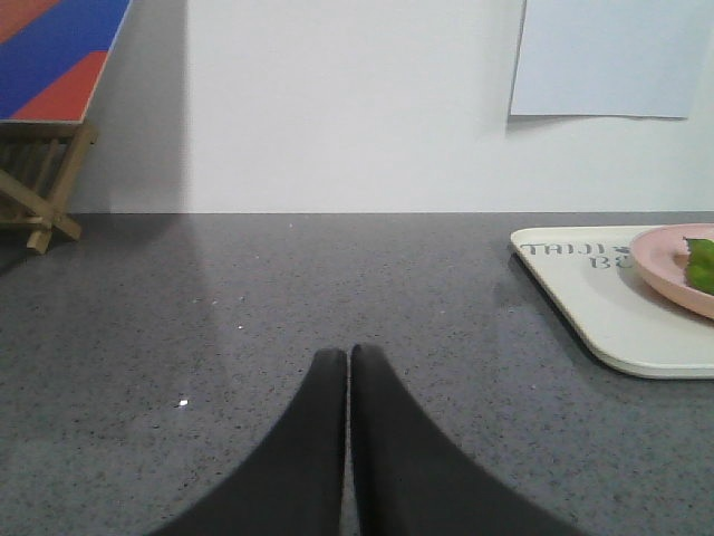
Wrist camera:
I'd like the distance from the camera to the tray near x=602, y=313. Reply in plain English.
The tray near x=602, y=313 has a depth from the camera of 41.9 centimeters.
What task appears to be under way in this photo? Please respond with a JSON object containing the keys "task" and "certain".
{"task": "possibly handling items on a tabletop; the gripper is not visibly holding anything", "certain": false}
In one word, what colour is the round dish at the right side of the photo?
Pink
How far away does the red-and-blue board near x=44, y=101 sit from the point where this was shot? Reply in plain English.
The distance from the camera to the red-and-blue board near x=44, y=101 comes out to 50.8 centimeters.
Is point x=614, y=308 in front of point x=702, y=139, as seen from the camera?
yes
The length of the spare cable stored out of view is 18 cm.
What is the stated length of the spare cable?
The spare cable is stated to be 18 cm long.
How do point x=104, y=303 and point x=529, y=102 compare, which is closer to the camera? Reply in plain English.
Of the two, point x=104, y=303 and point x=529, y=102, the one nearest the camera is point x=104, y=303.
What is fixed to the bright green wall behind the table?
The wall is white, with a pale sheet.
